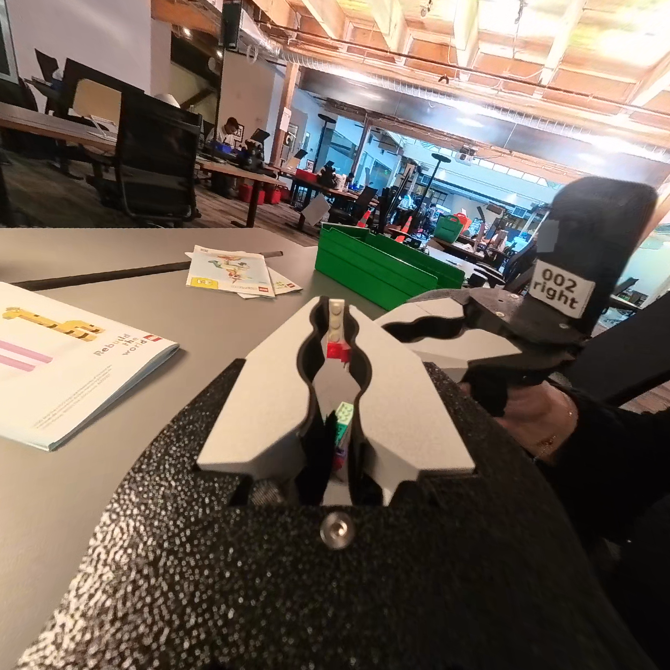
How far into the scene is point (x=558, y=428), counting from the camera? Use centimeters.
About 23 cm.
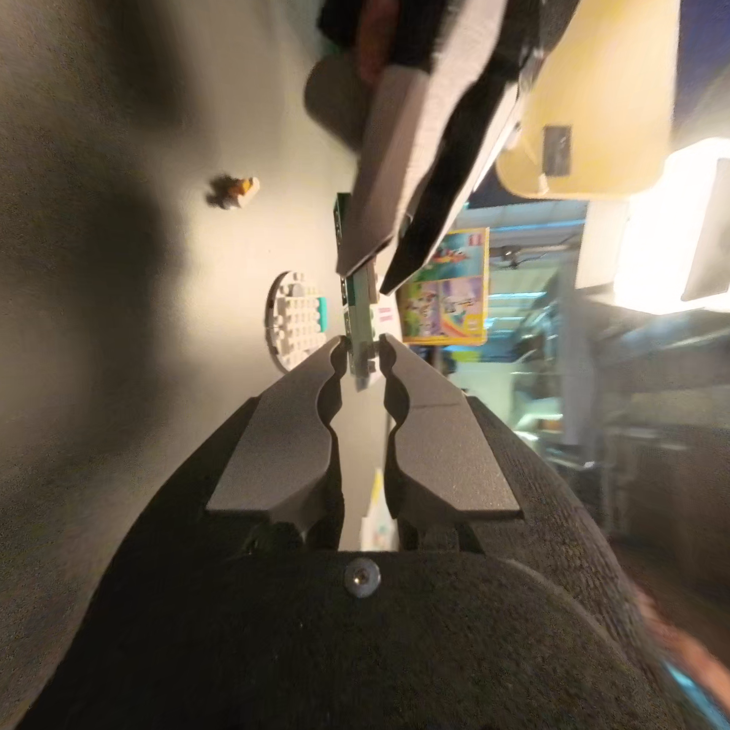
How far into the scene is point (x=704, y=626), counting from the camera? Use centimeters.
About 251 cm.
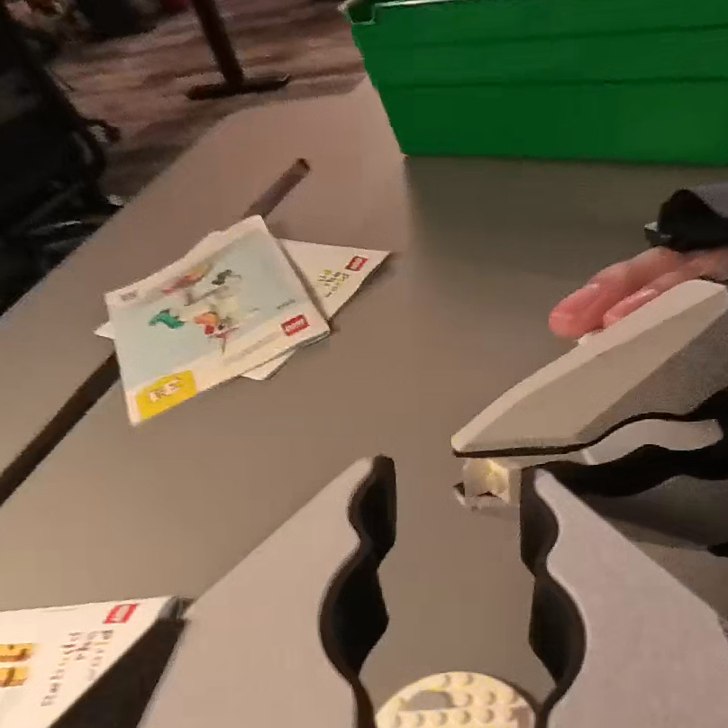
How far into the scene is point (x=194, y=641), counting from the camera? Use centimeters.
About 9 cm.
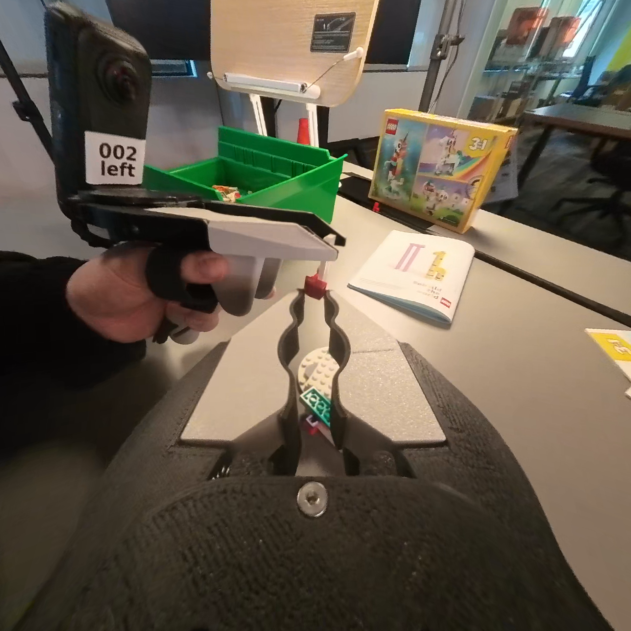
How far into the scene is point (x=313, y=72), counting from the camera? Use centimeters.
About 41 cm.
